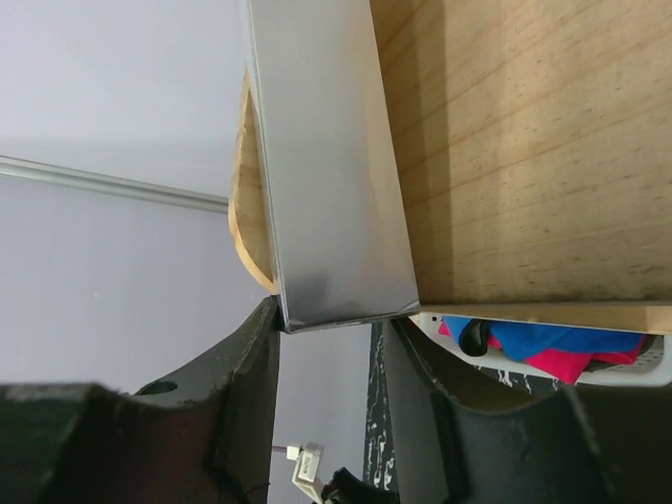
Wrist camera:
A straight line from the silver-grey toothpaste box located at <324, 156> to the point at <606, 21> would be 3 inches long.
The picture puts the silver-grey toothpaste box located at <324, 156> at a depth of 5 inches.
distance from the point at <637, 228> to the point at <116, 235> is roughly 35 inches
